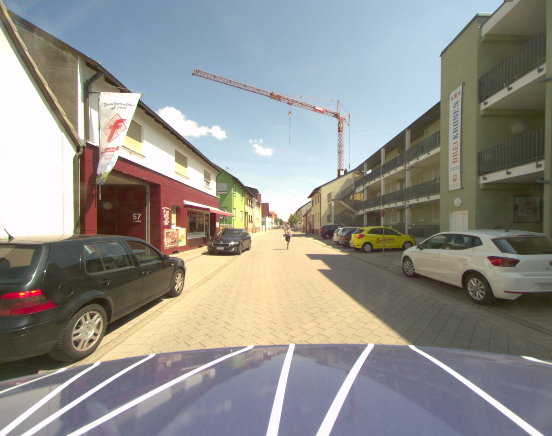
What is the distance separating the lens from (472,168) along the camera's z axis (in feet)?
30.7

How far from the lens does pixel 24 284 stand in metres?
2.44

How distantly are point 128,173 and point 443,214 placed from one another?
14187 millimetres

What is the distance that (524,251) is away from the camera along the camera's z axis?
13.9 ft

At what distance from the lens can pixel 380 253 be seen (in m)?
13.3

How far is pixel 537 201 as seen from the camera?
352 inches

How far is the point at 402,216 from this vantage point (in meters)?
22.9

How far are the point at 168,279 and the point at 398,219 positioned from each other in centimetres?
2339

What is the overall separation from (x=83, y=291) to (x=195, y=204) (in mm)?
13191

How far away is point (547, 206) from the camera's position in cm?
645

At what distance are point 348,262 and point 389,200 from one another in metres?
13.5

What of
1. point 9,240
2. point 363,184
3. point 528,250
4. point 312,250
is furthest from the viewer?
point 363,184

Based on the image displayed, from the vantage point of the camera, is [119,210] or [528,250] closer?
[528,250]

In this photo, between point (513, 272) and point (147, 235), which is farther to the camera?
point (147, 235)

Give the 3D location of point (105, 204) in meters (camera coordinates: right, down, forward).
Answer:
(-7.90, -0.62, 11.55)

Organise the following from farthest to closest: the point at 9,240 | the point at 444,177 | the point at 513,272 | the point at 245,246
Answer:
the point at 245,246
the point at 444,177
the point at 9,240
the point at 513,272

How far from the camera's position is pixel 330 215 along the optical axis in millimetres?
31319

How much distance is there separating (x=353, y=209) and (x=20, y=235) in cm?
2962

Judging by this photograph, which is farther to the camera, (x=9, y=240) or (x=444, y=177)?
(x=444, y=177)

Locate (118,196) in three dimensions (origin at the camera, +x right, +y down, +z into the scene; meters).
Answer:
(-7.28, -0.95, 11.51)

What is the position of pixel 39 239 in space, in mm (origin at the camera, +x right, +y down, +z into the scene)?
(-5891, 552, 6290)

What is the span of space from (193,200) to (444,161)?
1440cm

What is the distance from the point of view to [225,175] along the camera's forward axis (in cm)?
2801
